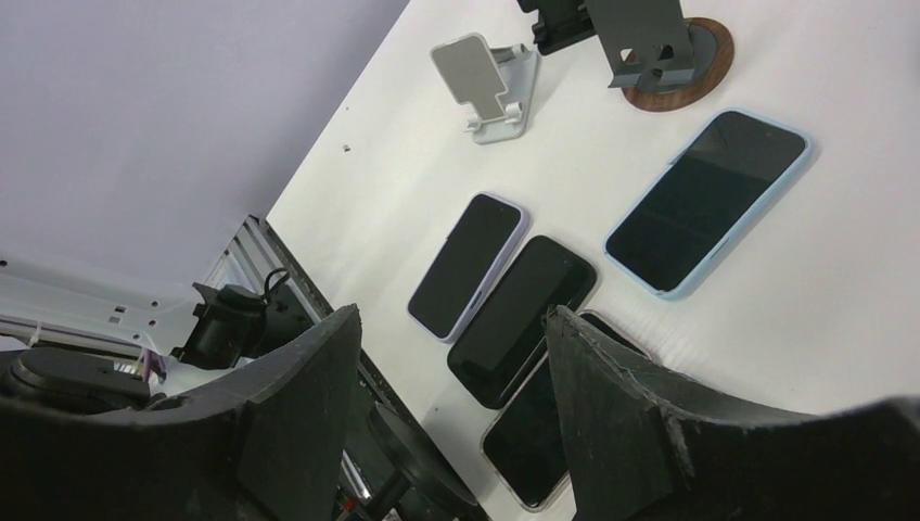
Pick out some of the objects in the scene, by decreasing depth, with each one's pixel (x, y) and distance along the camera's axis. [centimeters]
1. white phone stand: [498, 84], 46.6 cm
2. black smartphone: [487, 233], 45.9 cm
3. black smartphone: [501, 345], 40.9 cm
4. black smartphone: [524, 445], 36.7 cm
5. light blue cased smartphone: [711, 194], 34.7 cm

